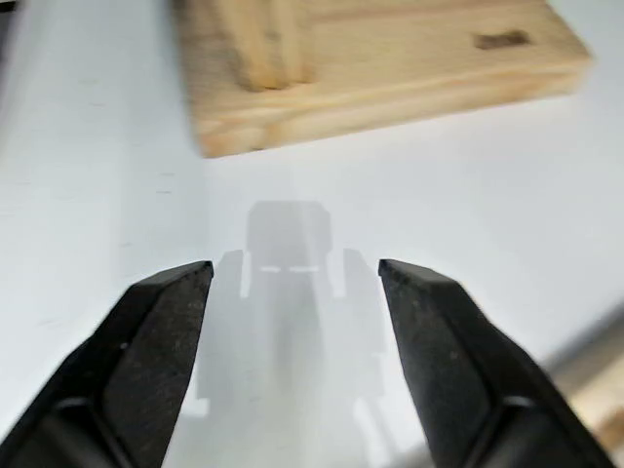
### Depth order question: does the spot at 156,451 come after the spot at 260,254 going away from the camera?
no

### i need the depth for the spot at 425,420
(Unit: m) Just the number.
0.072

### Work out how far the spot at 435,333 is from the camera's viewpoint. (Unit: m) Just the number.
0.066

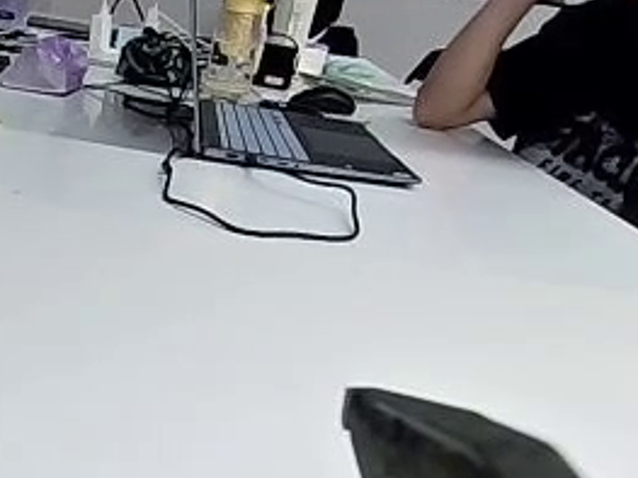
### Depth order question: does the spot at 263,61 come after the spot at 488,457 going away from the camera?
yes

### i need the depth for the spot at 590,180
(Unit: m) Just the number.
0.975

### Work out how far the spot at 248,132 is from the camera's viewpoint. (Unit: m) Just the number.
0.820

